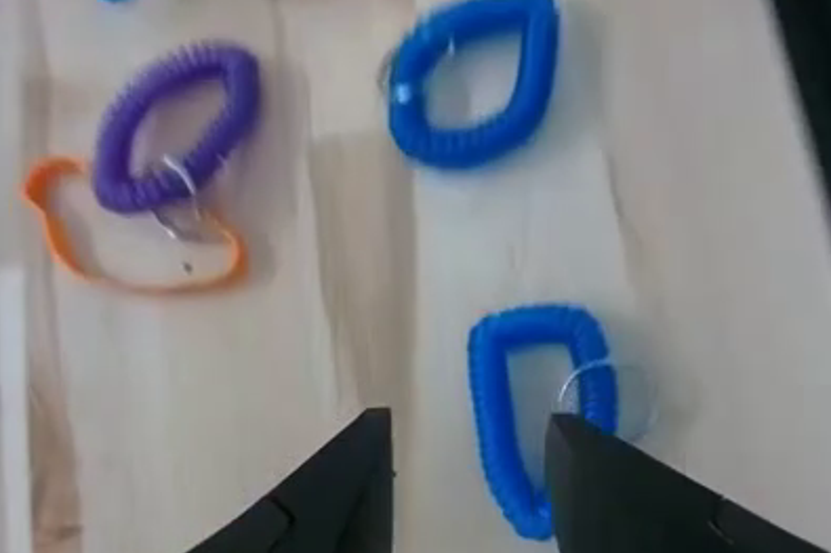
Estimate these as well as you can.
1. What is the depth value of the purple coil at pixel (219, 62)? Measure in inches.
Estimated at 8 in.
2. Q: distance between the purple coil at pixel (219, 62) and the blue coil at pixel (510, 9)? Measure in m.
Roughly 0.08 m in a straight line.
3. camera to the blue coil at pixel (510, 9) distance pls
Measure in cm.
Somewhere near 18 cm.
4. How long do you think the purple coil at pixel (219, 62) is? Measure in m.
around 0.06 m
